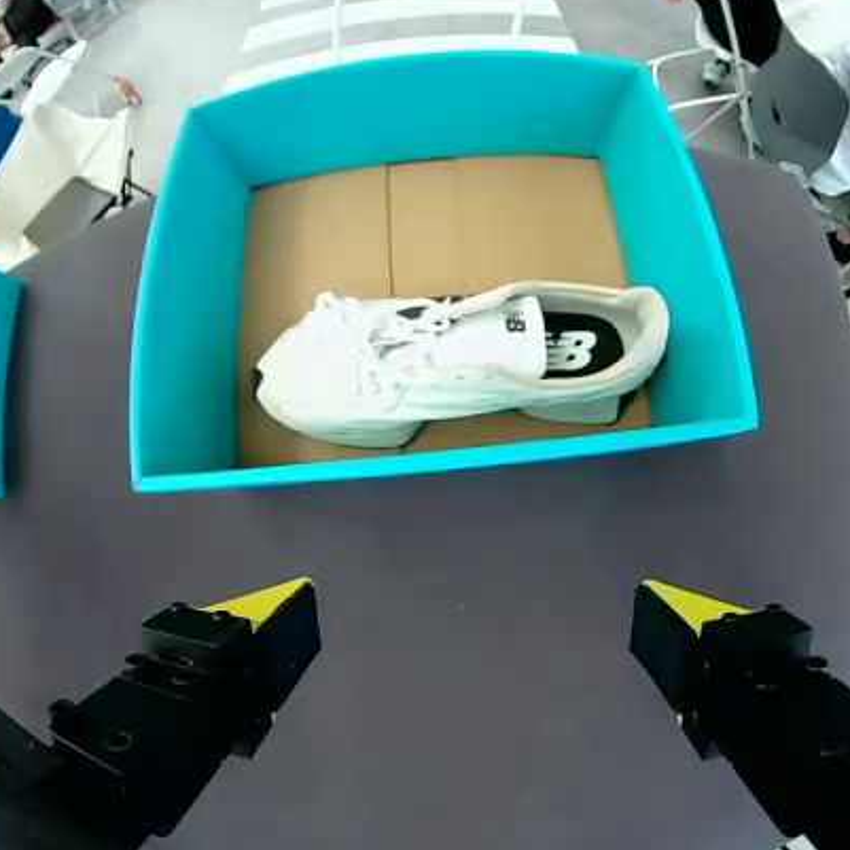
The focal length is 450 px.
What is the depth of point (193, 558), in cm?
33.4
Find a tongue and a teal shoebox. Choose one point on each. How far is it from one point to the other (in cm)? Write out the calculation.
Tongue: at (501, 338), depth ~ 25.8 cm
Teal shoebox: at (427, 107), depth ~ 30.1 cm
Gap in the image plane ~ 22.1 cm
Depth gap = 30.1 - 25.8 = 4.3 cm
Straight-line distance = sqrt(gap in the image plane**2 + depth gap**2) = sqrt(22.1**2 + 4.3**2) = 22.5 cm
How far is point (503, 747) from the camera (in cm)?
32.8
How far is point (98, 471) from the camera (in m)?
0.335
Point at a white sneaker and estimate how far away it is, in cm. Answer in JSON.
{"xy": [397, 382], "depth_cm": 26.4}
